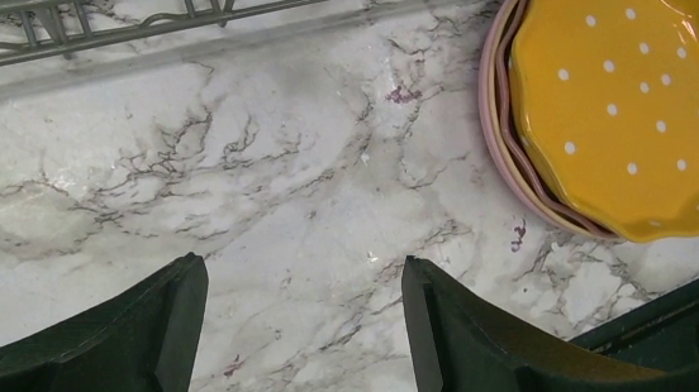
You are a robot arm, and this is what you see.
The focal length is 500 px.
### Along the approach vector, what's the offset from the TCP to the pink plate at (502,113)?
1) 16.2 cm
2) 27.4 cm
1

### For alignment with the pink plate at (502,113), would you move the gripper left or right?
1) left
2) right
2

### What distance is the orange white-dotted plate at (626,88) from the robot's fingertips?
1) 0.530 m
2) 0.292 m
2

